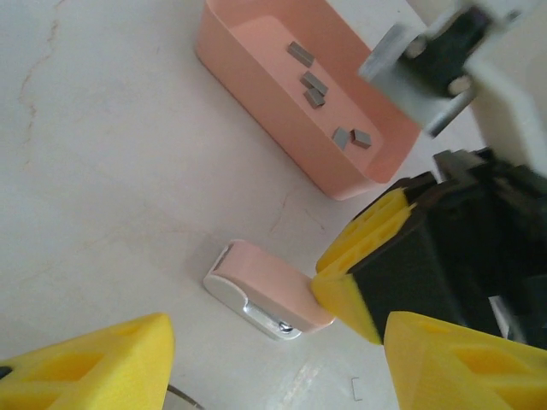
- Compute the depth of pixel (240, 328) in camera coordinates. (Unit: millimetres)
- 185 mm
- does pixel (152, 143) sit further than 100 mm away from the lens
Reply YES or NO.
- YES
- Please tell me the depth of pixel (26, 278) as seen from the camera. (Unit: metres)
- 0.146 m
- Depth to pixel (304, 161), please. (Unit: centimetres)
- 24.7 cm
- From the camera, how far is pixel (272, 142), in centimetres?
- 25.4 cm
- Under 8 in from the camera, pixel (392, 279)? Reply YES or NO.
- YES
